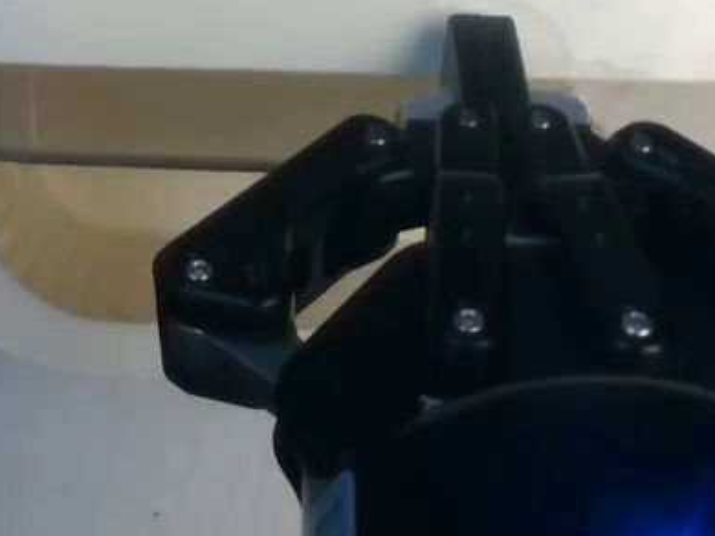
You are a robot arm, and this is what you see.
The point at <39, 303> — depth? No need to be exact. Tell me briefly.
That's 395 millimetres.
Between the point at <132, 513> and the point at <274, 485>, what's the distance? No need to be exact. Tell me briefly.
It's about 73 millimetres.
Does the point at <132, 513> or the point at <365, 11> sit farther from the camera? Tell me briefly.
I think the point at <132, 513>.
